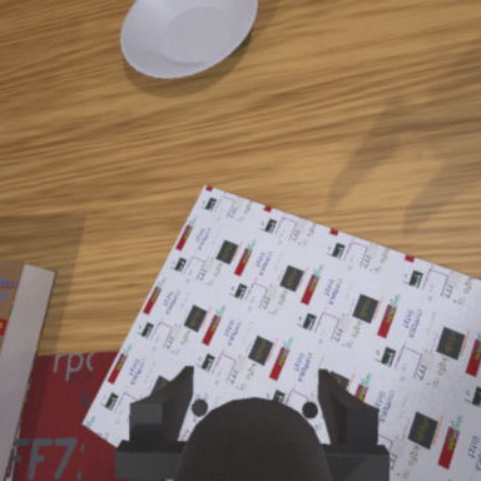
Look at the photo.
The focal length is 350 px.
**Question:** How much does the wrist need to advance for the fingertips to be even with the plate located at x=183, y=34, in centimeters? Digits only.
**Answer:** 20.3

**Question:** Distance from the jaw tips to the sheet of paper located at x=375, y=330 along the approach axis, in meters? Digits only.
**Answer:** 0.071

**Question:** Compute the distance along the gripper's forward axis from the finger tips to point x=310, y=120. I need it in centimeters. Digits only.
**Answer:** 13.9

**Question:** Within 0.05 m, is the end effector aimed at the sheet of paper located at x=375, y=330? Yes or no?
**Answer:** no

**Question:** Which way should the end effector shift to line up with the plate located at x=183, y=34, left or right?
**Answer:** left

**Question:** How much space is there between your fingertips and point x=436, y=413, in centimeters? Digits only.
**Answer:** 12.9

